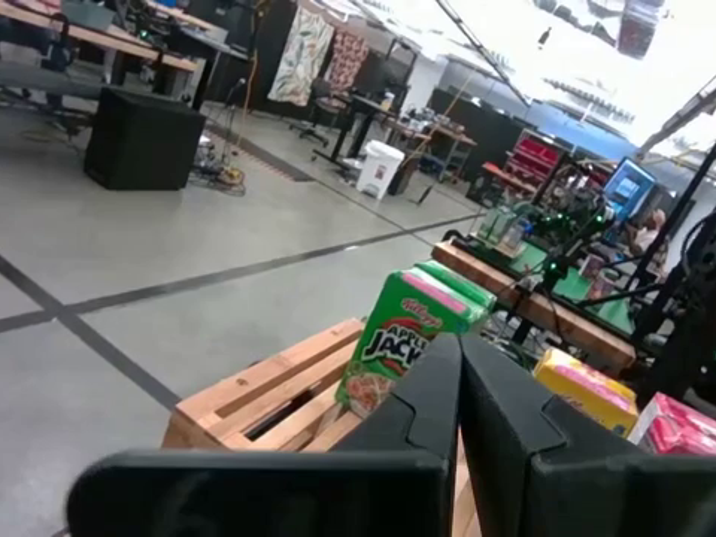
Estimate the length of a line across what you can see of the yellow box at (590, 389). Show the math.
True size ≈ 7.4 cm
Edges: (541, 357), (636, 420)
Size in pixels = √((636 - 541)² + (420 - 357)²) = 114 px
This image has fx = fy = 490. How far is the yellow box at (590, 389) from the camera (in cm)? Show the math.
Depth = focal length · true size / size in pixels = 490 · 7.4 / 114 = 31.8 cm
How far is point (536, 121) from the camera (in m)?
5.184
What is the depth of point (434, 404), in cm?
7.0
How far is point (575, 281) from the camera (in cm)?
183.8
